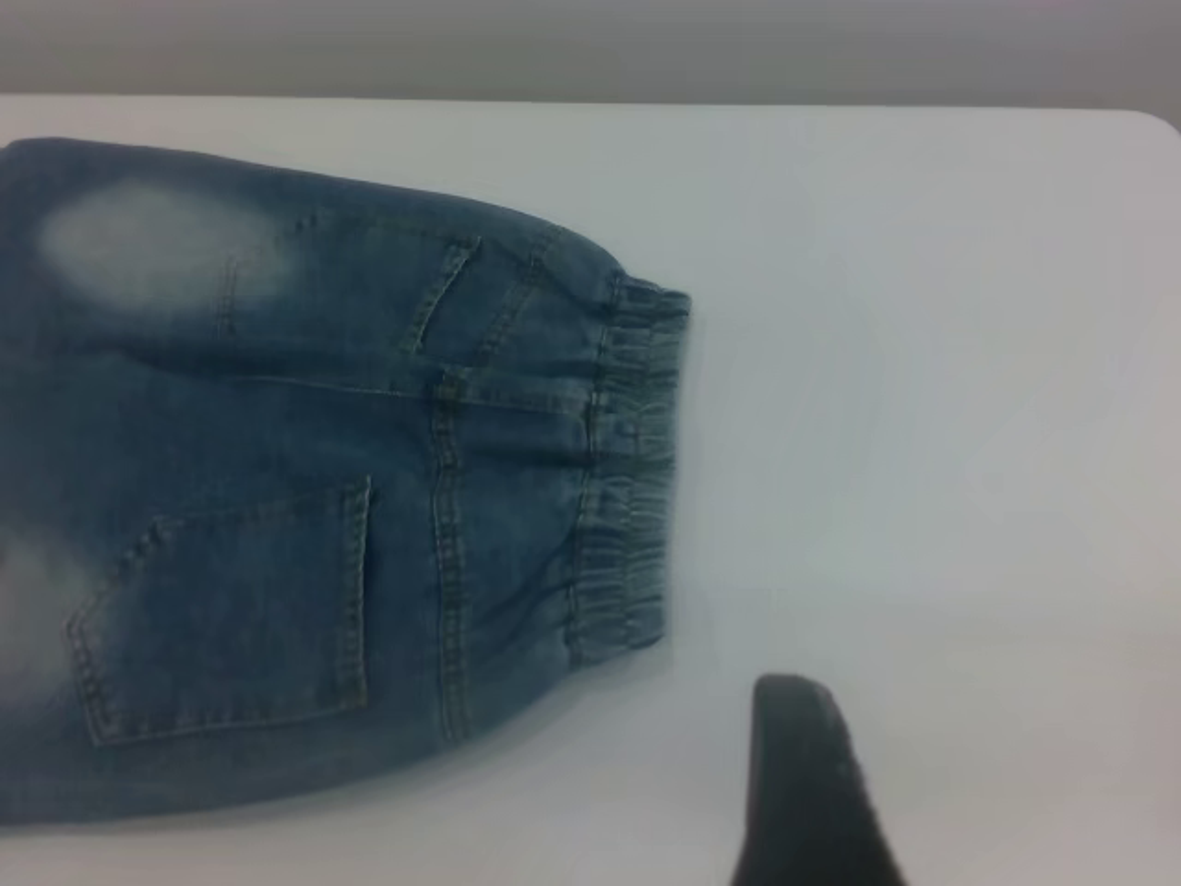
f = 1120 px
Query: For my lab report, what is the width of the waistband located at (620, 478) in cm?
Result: 4 cm
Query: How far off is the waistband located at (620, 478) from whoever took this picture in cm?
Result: 53 cm
